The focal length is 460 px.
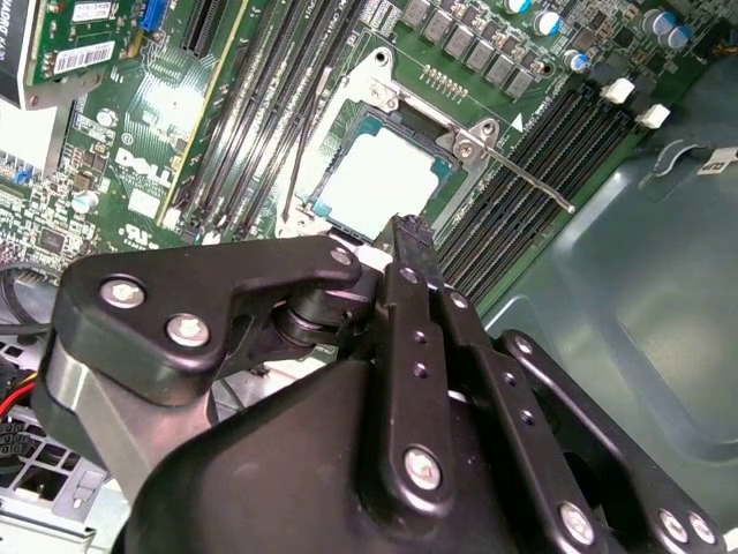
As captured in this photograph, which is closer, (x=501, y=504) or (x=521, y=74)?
(x=501, y=504)

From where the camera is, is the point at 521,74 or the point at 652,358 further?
the point at 521,74

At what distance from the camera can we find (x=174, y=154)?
0.211 meters

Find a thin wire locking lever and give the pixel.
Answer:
(537, 185)

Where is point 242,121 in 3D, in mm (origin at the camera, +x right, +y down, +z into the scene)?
(-55, -67, 199)

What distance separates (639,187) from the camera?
7.86 inches

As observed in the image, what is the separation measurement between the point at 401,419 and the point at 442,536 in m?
0.016

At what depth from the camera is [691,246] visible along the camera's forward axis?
0.163 metres

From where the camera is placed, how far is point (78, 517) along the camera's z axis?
23.0 cm

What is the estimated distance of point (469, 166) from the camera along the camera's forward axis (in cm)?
21.1

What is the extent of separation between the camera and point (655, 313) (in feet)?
0.534

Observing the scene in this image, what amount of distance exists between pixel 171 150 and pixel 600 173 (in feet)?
0.656

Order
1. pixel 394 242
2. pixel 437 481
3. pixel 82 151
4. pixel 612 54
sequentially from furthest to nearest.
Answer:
pixel 82 151
pixel 612 54
pixel 394 242
pixel 437 481

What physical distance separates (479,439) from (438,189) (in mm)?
146

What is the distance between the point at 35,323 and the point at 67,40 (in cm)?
17.0

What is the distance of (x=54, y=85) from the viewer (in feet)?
0.476

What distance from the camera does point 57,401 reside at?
0.075 metres

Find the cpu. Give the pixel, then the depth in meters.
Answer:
[379, 184], 0.208 meters

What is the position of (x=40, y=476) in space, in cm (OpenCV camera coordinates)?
(-17.0, 10.5, 23.5)
